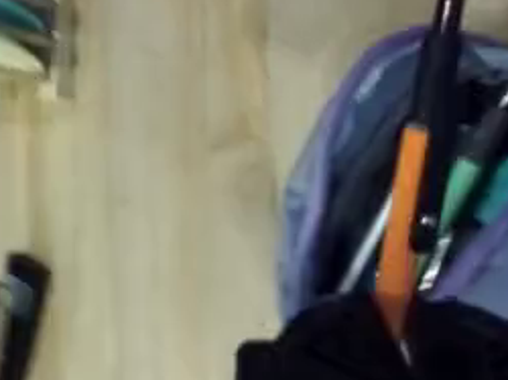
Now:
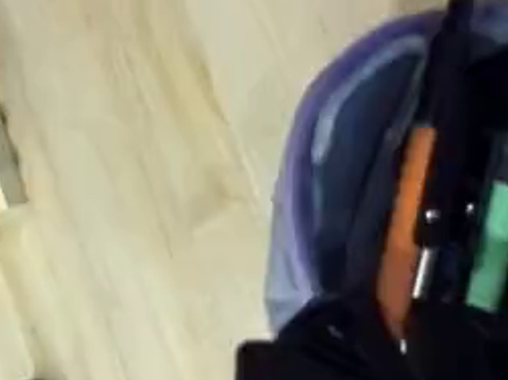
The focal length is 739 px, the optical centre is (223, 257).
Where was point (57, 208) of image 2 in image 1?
[98, 111]
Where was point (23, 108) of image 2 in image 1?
[96, 21]
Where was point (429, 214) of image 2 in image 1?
moved
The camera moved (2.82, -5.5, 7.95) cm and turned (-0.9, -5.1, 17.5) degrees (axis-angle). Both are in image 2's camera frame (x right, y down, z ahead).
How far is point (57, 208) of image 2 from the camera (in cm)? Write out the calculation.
Same point in image 1: (98, 111)
Lens distortion: small
Corrected for the turn = (98, 111) rotated by (0.9, 5.1, -17.5) degrees = (124, 135)
Shift in y = 135 - 208 = -73 px
Pixels from centre = 135 - 257 = -122 px
Depth = (focal length * move down - pixels from centre * move ahead) / shift = (739 * (-5.5) - (-122) * 7.95) / (-73) = (-4064.5 - (-969.9)) / (-73) = -3094.6 / (-73) = 42.4 cm
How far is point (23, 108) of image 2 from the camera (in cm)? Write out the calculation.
Same point in image 1: (96, 21)
Lens distortion: small
Corrected for the turn = (96, 21) rotated by (0.9, 5.1, -17.5) degrees = (96, 51)
Shift in x = 96 - 23 = 73 px
Pixels from centre = 96 - 223 = -127 px
Depth = (focal length * move right - pixels from centre * move ahead) / shift = (739 * 2.82 - (-127) * 7.95) / 73 = (2083.98 - (-1009.65)) / 73 = 3093.63 / 73 = 42.4 cm
